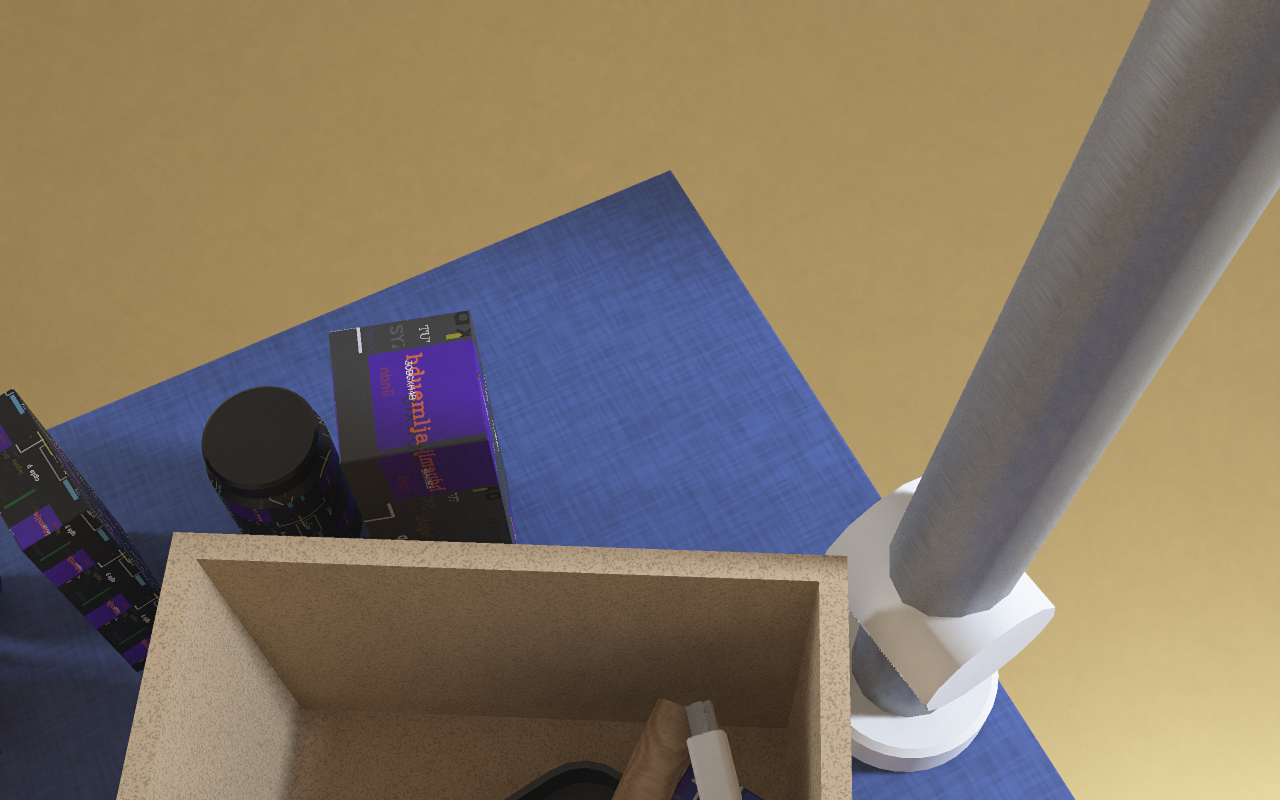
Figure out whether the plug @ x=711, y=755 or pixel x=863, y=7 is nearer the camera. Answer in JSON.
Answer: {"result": "plug @ x=711, y=755"}
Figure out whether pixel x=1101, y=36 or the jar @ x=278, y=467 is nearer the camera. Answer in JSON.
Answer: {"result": "jar @ x=278, y=467"}
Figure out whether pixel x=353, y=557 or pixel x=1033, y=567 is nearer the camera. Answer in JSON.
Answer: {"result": "pixel x=353, y=557"}
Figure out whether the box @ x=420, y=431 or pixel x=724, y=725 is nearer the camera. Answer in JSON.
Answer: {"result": "box @ x=420, y=431"}
